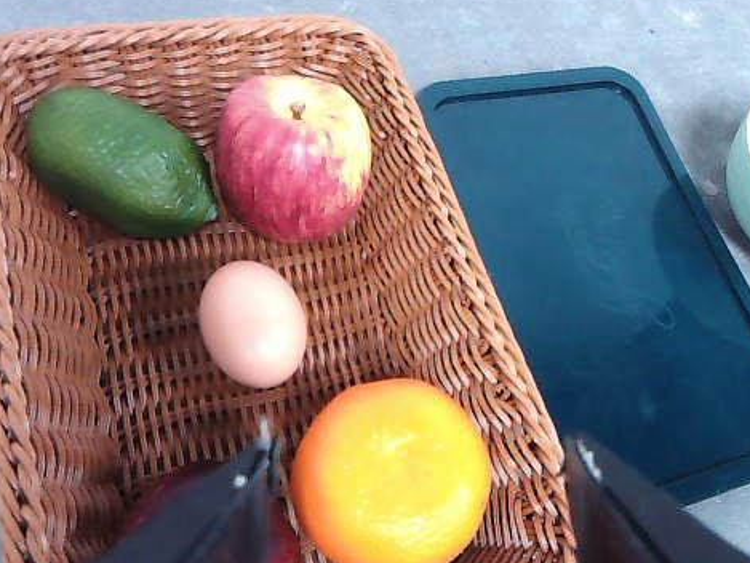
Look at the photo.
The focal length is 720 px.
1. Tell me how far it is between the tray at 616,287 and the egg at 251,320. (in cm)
roughly 21.4 cm
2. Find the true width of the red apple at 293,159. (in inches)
roughly 2.7 in
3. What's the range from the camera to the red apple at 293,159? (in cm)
roughly 30.7 cm
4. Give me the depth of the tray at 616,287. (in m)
roughly 0.415 m
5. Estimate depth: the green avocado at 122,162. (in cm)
roughly 30.5 cm
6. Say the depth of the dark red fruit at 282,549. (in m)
roughly 0.253 m
